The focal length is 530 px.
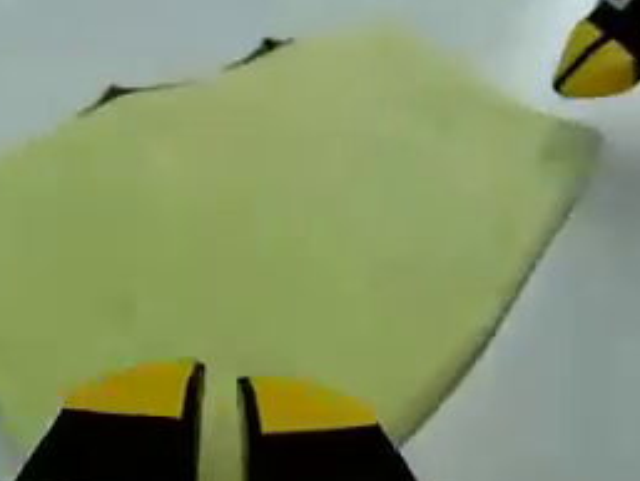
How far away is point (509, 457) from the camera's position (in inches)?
7.29

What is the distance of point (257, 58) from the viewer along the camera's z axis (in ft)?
1.054

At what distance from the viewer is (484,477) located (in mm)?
178

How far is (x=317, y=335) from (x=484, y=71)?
0.296 meters

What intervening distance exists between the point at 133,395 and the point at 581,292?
0.235 metres

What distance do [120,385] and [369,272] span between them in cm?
14.5

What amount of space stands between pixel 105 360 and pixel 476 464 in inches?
5.47

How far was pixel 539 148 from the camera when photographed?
0.334 metres

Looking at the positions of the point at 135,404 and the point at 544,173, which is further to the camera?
the point at 544,173

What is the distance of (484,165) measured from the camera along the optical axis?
305 millimetres

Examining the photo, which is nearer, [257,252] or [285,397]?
[285,397]

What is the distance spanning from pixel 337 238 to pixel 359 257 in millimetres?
14

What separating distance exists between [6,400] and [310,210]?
153mm

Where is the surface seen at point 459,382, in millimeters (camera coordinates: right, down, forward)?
(57, 58, 204)

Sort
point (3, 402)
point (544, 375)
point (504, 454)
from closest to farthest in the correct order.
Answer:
point (3, 402), point (504, 454), point (544, 375)

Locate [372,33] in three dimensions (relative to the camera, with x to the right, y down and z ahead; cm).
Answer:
(4.4, -15.9, 39.0)

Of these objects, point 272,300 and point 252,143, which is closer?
point 272,300

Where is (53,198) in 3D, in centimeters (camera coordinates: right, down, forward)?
(-11.4, -1.5, 20.7)

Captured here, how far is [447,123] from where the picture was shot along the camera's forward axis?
32.4 centimetres

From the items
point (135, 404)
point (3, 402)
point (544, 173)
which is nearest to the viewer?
point (135, 404)

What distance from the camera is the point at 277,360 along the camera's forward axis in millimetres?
190

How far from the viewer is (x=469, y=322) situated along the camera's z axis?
0.738 feet

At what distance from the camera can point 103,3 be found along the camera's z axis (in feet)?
1.117
